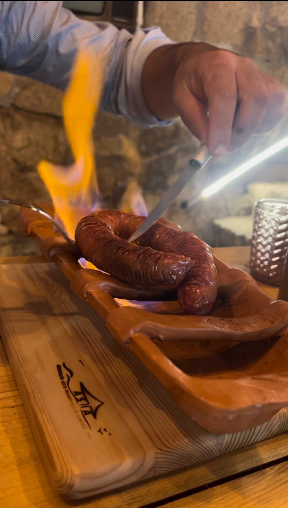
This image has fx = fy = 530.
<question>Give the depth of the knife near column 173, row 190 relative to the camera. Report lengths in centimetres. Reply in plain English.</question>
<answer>The camera sees the knife near column 173, row 190 at a depth of 52.6 cm.</answer>
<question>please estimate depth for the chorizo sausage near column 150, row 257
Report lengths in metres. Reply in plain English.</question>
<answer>From the lens, the chorizo sausage near column 150, row 257 is about 0.464 m away.</answer>
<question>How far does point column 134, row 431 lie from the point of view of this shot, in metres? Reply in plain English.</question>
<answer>Point column 134, row 431 lies at roughly 0.399 m from the camera.</answer>
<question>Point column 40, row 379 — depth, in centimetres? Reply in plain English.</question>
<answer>The range from the camera to point column 40, row 379 is 43.5 cm.</answer>
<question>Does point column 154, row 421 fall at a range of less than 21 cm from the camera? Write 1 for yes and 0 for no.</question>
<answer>0</answer>
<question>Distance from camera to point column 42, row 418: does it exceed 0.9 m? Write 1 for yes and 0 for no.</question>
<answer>0</answer>
